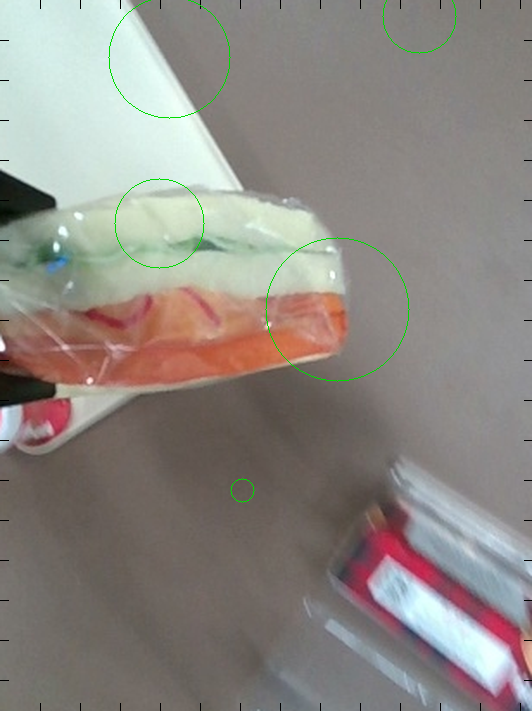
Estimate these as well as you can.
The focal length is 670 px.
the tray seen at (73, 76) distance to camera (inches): 21
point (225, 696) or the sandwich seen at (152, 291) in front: sandwich seen at (152, 291)
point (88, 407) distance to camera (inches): 20
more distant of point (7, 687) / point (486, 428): point (7, 687)
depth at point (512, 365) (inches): 17
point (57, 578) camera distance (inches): 21
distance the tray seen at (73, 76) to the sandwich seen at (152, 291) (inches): 18
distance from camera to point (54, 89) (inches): 21
